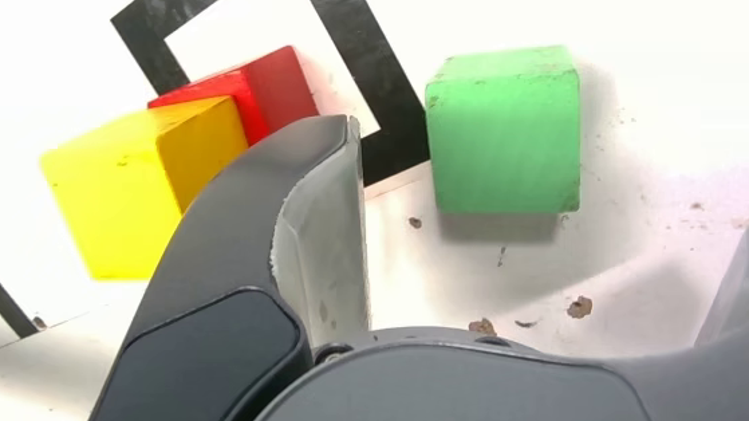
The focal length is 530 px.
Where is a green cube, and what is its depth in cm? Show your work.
Position in the image: (505, 129)
Edges: (428, 130), (579, 130)
Size in pixels = 579 − 428 = 151 px
Real size ≈ 3.9 cm
Distance = focal length × real size ÷ size in pixels = 530 × 3.9 ÷ 151 = 13.7 cm
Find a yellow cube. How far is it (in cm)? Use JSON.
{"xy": [137, 184], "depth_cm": 13.1}
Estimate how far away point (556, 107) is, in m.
0.130
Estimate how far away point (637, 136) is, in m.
0.169
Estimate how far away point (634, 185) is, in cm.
17.5
